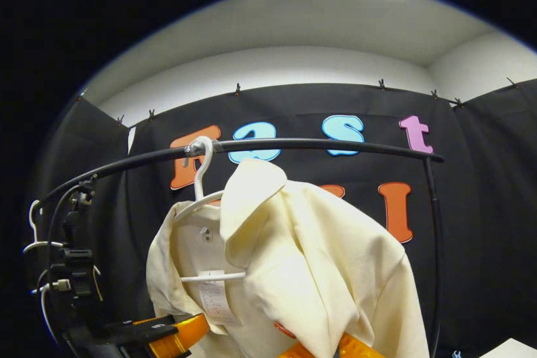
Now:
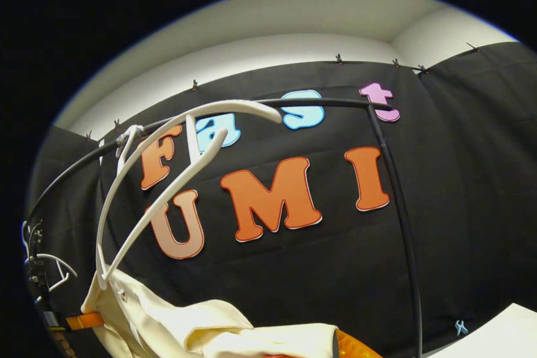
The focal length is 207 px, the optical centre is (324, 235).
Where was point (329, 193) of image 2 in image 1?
hidden
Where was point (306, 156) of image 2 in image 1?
[342, 185]
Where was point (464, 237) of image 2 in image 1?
[474, 273]
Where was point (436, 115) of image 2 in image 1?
[466, 154]
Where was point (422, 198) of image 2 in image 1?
[443, 234]
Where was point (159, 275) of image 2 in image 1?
hidden
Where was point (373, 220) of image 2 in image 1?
hidden
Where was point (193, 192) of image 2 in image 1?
hidden
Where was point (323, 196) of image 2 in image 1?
hidden
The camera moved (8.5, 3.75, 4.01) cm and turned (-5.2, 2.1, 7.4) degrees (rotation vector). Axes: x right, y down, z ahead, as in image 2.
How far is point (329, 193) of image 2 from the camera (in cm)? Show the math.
Same point in image 1: hidden, so can't triangulate
Depth ≈ 83.2 cm
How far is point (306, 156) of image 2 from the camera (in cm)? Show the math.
Same point in image 1: (342, 185)
Lens distortion: too large to triangulate
Depth ≈ 79.3 cm
